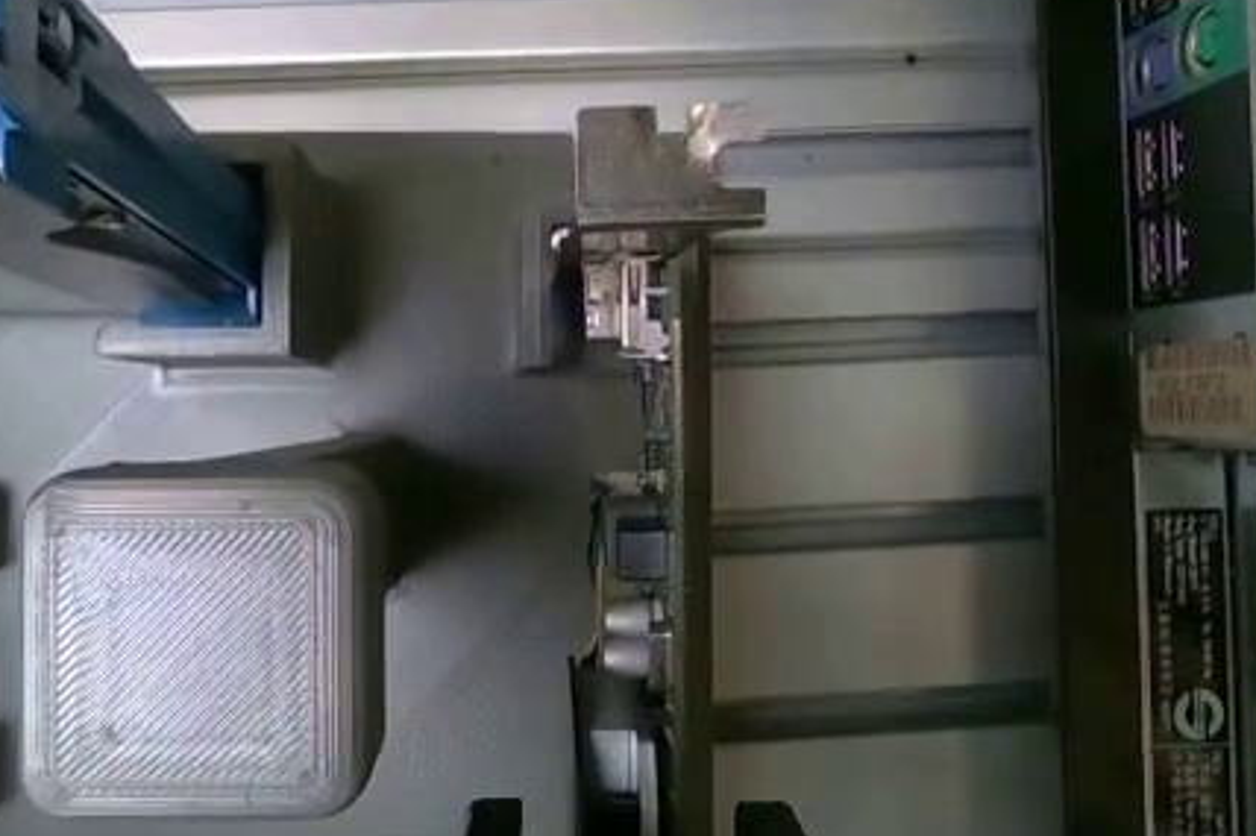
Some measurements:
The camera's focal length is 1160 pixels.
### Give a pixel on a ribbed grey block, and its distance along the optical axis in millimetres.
x=198, y=643, 93 millimeters

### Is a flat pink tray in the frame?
no

